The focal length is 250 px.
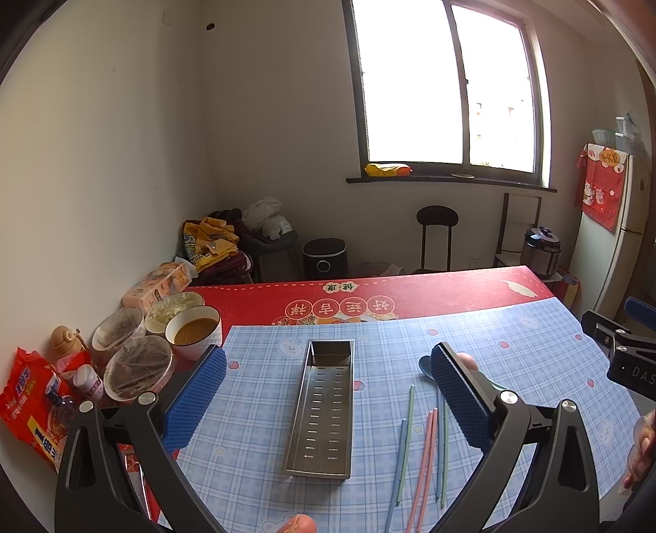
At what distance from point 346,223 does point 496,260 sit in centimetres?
108.0

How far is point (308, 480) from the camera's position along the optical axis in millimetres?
281

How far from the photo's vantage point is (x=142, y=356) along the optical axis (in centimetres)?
41.8

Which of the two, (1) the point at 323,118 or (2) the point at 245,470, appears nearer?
(2) the point at 245,470

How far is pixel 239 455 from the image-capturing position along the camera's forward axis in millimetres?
318

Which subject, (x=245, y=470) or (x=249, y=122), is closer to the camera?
(x=245, y=470)

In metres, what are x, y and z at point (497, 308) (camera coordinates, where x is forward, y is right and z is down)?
(0.565, 0.464, 0.097)

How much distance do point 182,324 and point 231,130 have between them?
1.123 m

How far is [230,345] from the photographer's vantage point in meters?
0.558

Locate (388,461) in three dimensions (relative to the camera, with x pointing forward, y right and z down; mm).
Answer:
(297, 95, 287)

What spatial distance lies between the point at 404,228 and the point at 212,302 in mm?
1110

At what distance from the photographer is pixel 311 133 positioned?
3.919 feet

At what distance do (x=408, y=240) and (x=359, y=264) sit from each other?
333 millimetres

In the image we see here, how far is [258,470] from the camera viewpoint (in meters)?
0.296

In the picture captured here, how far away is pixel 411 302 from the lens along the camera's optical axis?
64.2cm

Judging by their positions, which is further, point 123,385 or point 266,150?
point 266,150

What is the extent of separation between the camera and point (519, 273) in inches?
27.04
